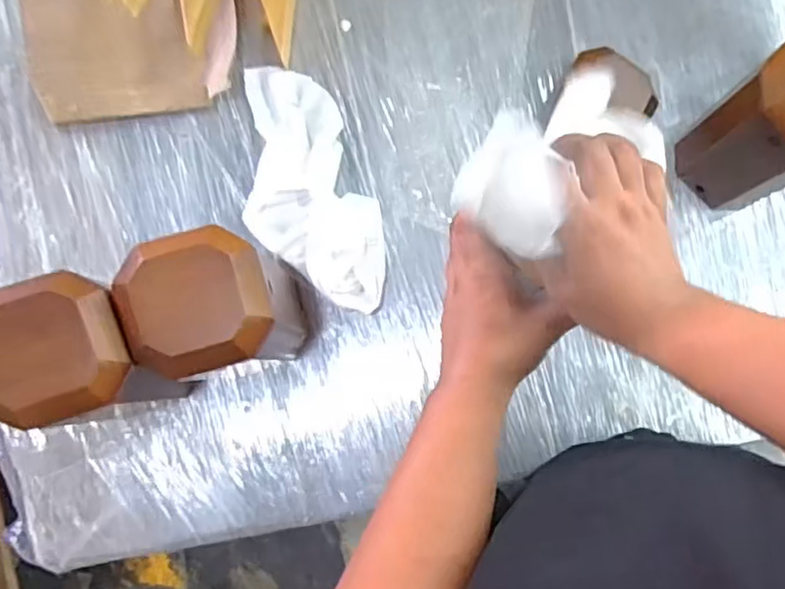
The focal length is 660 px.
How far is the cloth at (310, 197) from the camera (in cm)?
62.5
